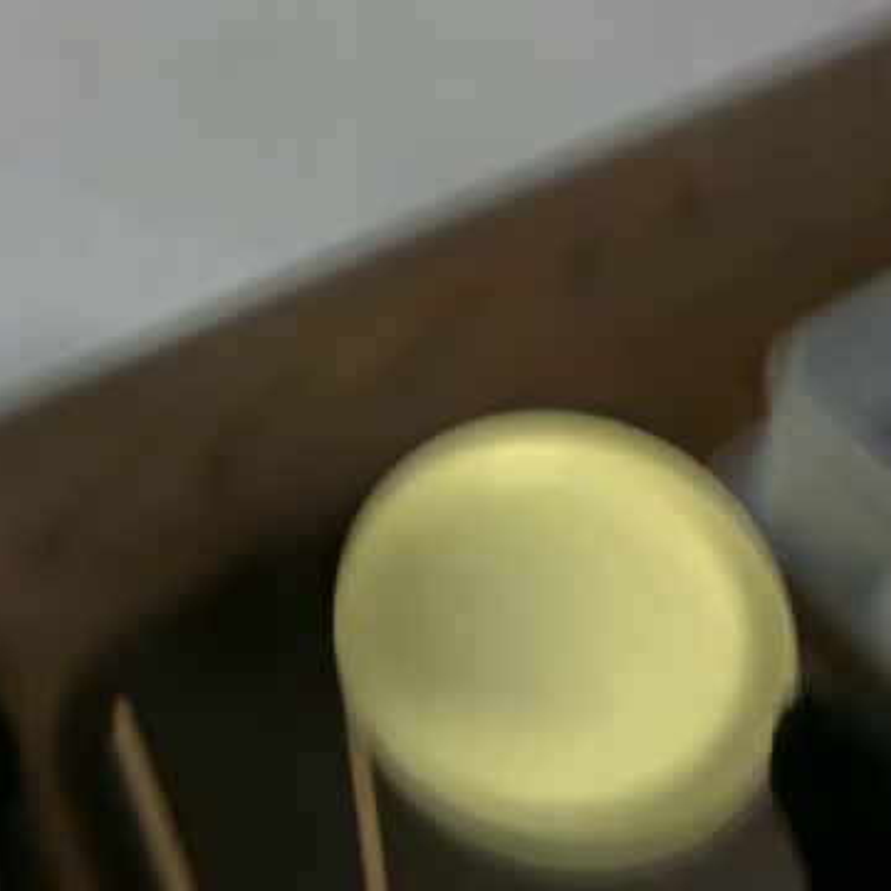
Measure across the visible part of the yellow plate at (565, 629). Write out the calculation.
Physical span ~ 18.4 cm
Opposite edges: (337, 642), (793, 642)
Span in the image = 793 - 337 = 456 px
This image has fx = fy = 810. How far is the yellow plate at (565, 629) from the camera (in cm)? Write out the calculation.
Depth = focal length * physical span / span in the image = 810 * 18.4 / 456 = 32.7 cm
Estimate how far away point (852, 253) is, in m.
0.471
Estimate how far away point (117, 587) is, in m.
0.372
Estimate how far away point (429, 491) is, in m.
0.373
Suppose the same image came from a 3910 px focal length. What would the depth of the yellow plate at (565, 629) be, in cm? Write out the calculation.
Depth = focal length * physical span / span in the image = 3910 * 18.4 / 456 = 157.8 cm
